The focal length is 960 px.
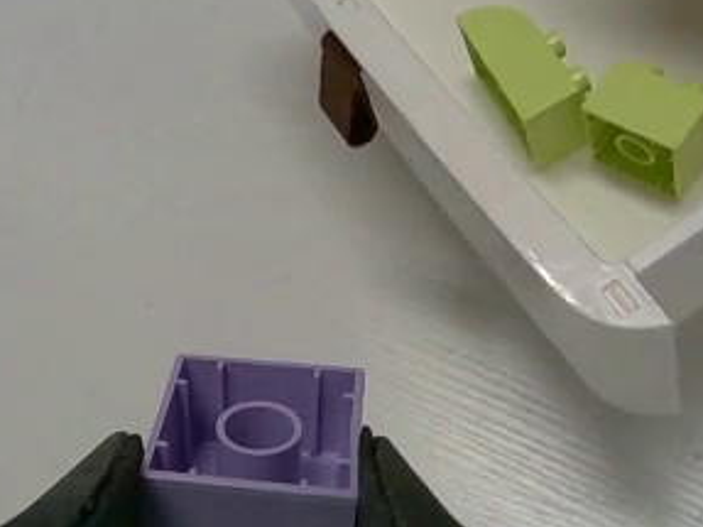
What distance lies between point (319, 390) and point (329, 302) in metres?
0.269

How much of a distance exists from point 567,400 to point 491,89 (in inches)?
5.02

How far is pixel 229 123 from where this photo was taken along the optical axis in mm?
485

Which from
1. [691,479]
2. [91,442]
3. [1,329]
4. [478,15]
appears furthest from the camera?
[1,329]

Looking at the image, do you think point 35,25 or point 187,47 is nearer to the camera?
point 187,47

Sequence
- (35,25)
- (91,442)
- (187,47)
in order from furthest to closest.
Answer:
1. (35,25)
2. (187,47)
3. (91,442)

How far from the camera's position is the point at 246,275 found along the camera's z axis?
44.5 cm

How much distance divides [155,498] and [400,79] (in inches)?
6.70

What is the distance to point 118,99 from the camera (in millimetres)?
517

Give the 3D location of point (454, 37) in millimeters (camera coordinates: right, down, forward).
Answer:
(37, -81, 358)

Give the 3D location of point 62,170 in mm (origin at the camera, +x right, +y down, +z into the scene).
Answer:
(-154, -49, 509)

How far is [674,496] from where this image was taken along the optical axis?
1.140 feet

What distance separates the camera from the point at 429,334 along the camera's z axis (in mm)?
404

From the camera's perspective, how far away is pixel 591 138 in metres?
0.307

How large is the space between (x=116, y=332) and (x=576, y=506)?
0.227 meters

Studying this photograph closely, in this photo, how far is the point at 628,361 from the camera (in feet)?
0.812

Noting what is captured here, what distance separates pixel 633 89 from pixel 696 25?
0.054 m

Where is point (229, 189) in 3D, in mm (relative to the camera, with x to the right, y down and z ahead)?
(-60, -35, 468)

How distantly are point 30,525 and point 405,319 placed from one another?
12.42 inches

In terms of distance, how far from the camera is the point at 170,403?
0.484 feet

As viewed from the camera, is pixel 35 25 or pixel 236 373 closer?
pixel 236 373

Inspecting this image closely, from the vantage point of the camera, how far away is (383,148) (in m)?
0.450

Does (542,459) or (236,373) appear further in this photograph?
(542,459)
